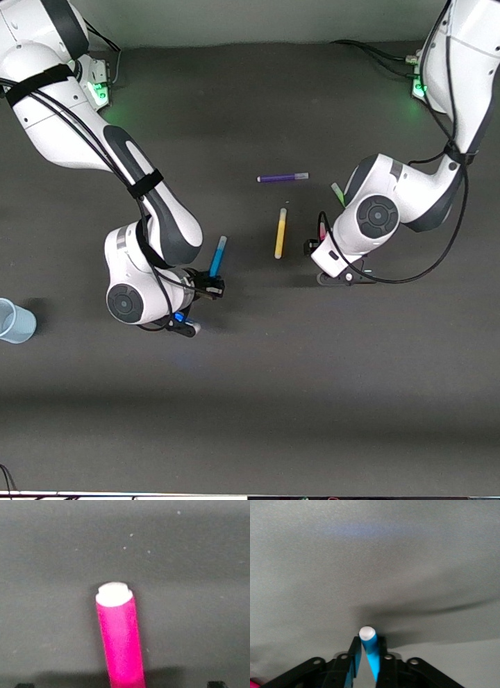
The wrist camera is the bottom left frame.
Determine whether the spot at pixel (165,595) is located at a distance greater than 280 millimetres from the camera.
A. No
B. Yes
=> A.
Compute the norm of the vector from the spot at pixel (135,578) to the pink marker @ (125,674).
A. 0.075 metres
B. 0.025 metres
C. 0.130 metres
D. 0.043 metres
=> D.
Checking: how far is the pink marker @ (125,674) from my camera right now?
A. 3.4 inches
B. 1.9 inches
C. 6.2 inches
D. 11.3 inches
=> C.
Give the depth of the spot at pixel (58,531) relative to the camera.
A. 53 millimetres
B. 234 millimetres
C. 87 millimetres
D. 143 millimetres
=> D.
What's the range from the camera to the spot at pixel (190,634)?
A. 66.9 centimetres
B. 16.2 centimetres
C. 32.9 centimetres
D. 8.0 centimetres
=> B.
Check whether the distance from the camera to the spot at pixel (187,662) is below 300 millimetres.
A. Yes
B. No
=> A.
